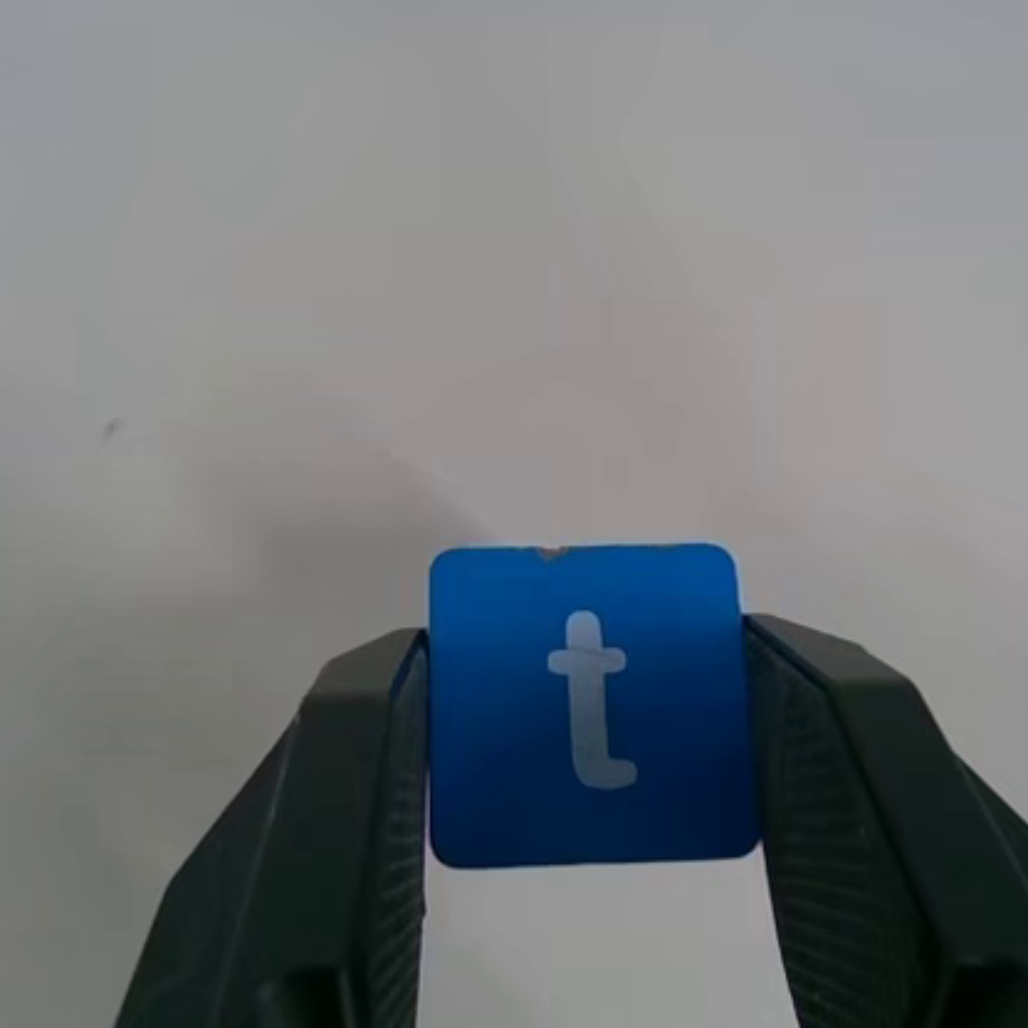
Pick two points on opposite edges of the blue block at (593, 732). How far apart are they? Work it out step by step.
Actual size ≈ 3.1 cm
Edges: (589, 547), (596, 860)
Size in the image = √((596 - 589)² + (860 - 547)²) = 313 px
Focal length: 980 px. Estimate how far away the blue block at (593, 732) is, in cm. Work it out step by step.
Distance from the camera = focal length × actual size / size in the image = 980 × 3.1 / 313 = 9.7 cm
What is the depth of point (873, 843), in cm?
6.5
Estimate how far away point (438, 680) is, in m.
0.095
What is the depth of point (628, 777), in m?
0.093
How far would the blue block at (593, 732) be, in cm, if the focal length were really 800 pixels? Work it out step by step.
Distance from the camera = focal length × actual size / size in the image = 800 × 3.1 / 313 = 7.9 cm
